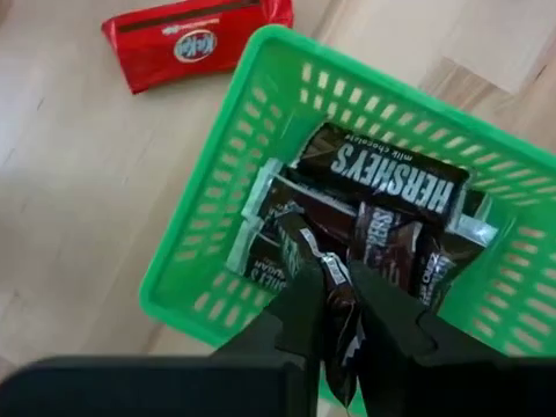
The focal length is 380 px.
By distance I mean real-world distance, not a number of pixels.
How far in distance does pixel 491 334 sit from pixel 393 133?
9.9 centimetres

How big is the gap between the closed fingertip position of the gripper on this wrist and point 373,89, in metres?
0.068

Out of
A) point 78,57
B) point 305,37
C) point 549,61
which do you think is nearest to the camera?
point 305,37

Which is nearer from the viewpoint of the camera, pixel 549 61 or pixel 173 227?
pixel 173 227

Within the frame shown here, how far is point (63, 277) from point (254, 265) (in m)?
0.103

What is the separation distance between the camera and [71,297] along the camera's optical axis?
0.202 meters

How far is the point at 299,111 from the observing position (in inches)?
6.99

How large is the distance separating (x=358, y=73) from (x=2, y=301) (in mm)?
213

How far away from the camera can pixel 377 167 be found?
6.24 inches

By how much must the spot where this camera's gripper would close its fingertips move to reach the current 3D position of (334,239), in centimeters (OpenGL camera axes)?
(0.8, 0.6, -5.7)

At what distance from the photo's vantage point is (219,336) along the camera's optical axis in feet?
0.458

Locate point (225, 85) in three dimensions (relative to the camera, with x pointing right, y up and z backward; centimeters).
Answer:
(-2.6, 6.1, -18.7)

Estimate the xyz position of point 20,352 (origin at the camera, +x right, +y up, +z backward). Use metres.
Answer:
(-0.138, -0.077, -0.206)

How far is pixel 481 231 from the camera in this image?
16.2cm

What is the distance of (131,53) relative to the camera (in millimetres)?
174

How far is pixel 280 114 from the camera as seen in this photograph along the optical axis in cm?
17.4

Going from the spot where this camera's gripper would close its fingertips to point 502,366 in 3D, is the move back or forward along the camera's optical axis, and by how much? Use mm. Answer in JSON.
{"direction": "back", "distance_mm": 75}

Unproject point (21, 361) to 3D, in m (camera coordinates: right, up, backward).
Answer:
(-0.137, -0.082, -0.207)

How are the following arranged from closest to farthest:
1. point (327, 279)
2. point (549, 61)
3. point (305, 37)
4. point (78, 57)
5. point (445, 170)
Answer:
1. point (327, 279)
2. point (305, 37)
3. point (445, 170)
4. point (549, 61)
5. point (78, 57)

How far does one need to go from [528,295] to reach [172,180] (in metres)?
0.172

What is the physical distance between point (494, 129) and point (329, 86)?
6.1cm

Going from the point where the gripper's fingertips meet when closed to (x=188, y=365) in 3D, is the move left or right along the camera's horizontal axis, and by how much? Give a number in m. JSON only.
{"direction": "left", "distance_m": 0.025}

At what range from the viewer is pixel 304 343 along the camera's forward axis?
6.1cm

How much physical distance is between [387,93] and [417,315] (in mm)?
84

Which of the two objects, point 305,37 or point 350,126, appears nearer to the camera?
point 305,37

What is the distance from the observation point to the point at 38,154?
0.198m

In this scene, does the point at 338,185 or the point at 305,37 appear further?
the point at 338,185
